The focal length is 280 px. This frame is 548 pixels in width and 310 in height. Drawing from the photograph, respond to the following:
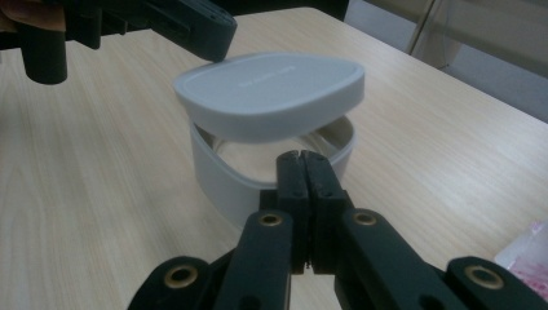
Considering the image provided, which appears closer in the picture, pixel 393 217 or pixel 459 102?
pixel 393 217

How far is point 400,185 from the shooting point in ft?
0.837

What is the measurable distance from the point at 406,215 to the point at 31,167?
31.5 cm

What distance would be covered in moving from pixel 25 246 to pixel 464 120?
0.441m

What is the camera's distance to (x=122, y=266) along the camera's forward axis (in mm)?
182

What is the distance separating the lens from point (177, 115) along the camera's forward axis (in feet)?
0.978

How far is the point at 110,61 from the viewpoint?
0.363 m

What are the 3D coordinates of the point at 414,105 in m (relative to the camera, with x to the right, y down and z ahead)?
(0.179, -0.063, 0.356)

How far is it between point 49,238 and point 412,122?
35.9 centimetres

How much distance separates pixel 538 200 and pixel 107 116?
42.3 centimetres

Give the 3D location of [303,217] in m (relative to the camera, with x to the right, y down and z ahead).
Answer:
(0.008, 0.017, 0.077)

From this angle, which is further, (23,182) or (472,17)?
(472,17)

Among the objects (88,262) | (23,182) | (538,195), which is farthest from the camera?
(538,195)

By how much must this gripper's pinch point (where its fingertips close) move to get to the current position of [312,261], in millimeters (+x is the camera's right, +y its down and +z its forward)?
(2, 23, -34)

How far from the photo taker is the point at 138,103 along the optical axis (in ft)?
1.007

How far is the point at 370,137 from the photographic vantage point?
0.301 m

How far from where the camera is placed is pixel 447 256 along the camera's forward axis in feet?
0.683

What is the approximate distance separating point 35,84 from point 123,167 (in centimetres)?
18.2

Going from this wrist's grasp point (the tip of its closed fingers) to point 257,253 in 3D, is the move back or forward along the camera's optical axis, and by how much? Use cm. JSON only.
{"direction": "back", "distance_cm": 5.5}

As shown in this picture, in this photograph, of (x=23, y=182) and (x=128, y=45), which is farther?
(x=128, y=45)

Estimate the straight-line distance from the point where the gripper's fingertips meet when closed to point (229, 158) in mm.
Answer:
157

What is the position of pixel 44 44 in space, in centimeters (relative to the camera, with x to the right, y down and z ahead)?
(-15.5, -7.5, 18.9)

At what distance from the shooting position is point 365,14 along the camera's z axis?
2.200 meters

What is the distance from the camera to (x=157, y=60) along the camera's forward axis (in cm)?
37.5

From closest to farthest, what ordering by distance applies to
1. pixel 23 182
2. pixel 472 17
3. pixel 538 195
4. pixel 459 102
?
pixel 23 182 → pixel 538 195 → pixel 459 102 → pixel 472 17

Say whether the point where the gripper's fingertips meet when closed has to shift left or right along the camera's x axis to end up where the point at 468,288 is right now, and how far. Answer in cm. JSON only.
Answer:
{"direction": "right", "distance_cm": 2.6}
